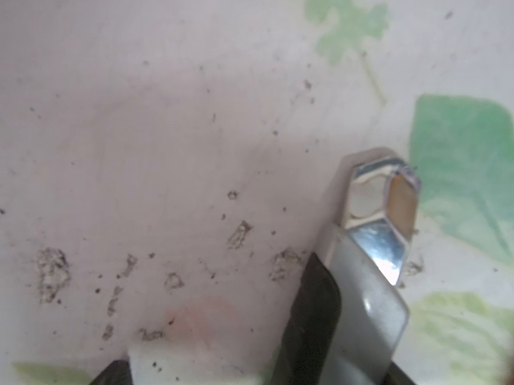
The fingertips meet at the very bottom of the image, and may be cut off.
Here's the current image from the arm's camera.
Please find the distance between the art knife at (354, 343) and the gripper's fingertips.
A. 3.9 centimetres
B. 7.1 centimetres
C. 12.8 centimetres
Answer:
A
